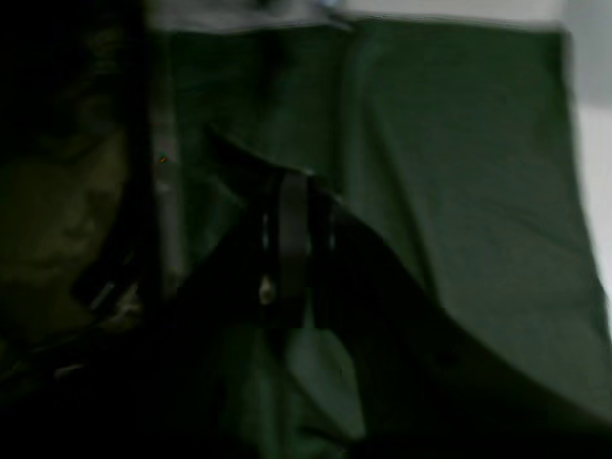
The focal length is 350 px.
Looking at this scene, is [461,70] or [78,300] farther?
[461,70]

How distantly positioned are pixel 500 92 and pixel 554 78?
0.057m

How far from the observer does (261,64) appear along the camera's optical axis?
297 mm

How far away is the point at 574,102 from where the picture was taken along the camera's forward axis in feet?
1.066

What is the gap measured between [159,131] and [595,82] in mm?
395

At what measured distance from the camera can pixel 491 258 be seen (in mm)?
298

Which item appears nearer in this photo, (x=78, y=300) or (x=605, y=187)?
(x=78, y=300)

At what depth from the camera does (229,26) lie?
0.297m

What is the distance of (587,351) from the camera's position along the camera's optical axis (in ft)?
0.981

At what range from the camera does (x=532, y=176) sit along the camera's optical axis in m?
0.310

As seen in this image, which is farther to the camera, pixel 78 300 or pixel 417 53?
pixel 417 53

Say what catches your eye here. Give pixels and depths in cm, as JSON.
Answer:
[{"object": "fabric", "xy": [455, 192], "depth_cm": 30.1}]

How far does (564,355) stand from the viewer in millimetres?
296

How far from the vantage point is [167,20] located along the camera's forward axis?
291mm

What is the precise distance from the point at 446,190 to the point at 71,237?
0.292 metres

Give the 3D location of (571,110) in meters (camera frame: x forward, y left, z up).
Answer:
(0.324, -0.242, 0.109)

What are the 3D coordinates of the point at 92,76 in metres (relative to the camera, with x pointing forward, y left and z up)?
(0.279, 0.171, 0.122)

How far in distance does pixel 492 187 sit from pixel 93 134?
0.331m
